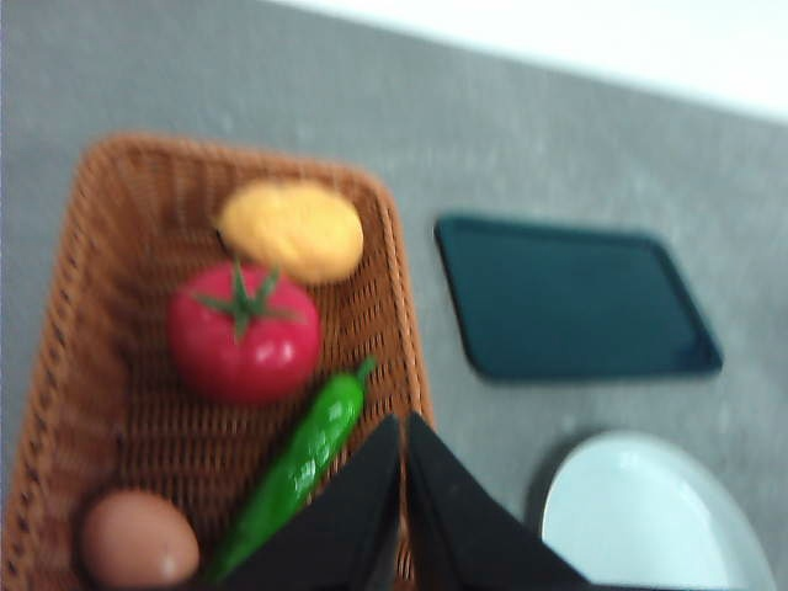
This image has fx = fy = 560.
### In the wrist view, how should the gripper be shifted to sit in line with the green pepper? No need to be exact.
left 6 cm, down 12 cm

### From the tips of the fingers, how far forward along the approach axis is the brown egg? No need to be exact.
9 cm

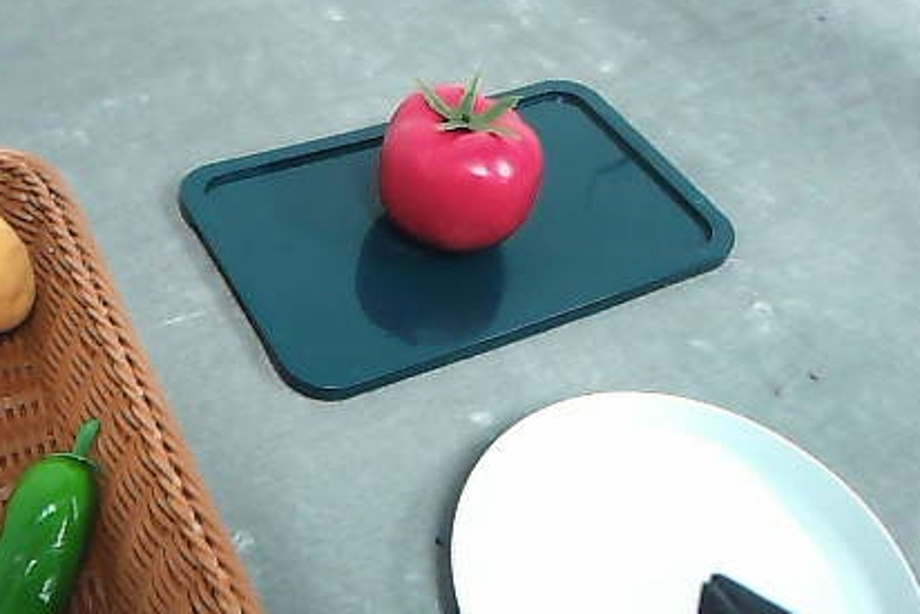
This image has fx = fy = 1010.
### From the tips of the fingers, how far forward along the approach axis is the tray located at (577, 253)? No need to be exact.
42 cm

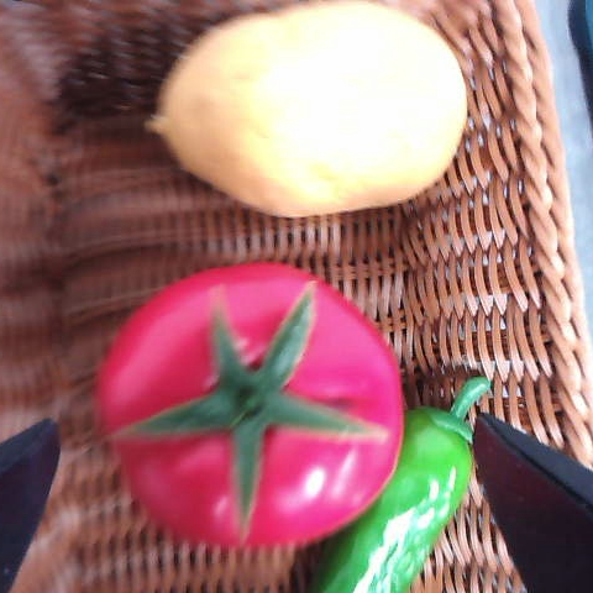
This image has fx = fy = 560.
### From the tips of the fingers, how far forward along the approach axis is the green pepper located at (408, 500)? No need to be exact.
4 cm

